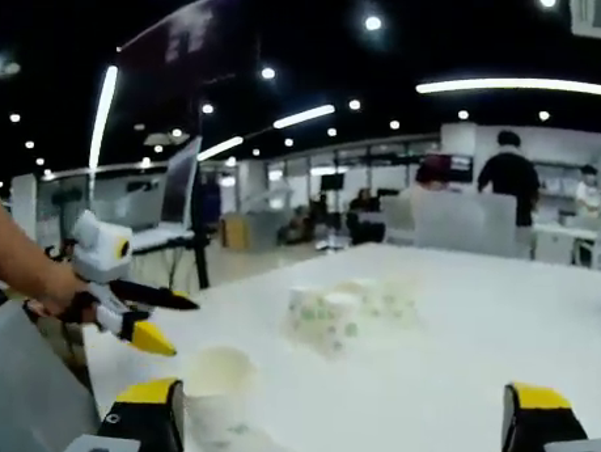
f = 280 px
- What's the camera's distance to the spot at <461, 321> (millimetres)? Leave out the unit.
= 408
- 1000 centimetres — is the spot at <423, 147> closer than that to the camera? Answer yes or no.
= Yes
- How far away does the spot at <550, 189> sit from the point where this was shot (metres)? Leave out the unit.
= 3.217
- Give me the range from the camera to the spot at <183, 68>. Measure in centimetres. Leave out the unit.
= 62.8
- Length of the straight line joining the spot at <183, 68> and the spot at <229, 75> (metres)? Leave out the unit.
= 0.168
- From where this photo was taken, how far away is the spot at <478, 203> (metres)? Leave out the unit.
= 0.964
